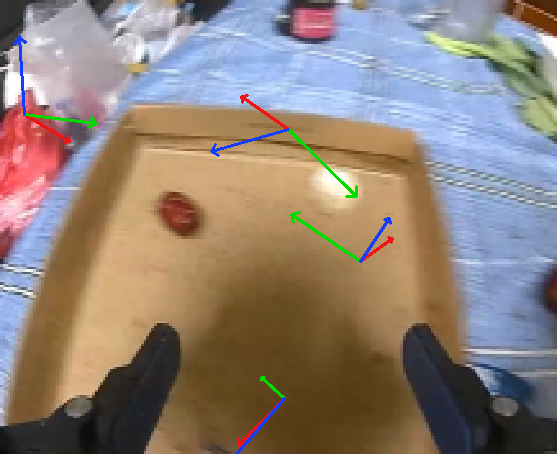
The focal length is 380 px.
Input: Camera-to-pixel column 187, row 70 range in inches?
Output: 12.5 inches
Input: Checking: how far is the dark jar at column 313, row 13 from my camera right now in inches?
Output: 13.6 inches
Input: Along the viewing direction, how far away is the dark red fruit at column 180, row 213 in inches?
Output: 8.2 inches
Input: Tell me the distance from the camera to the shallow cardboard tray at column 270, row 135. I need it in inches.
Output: 9.6 inches
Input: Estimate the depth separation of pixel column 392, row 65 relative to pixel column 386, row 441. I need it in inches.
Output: 7.6 inches
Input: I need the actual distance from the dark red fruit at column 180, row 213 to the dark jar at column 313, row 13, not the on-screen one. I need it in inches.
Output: 10.6 inches
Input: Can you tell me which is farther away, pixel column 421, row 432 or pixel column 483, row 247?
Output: Pixel column 483, row 247
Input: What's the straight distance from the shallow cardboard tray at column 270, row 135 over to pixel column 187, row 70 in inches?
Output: 5.3 inches
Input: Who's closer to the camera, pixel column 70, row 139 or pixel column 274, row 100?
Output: Pixel column 274, row 100
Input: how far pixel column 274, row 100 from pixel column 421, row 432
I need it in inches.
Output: 10.2 inches
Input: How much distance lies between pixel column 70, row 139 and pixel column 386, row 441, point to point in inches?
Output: 27.4 inches
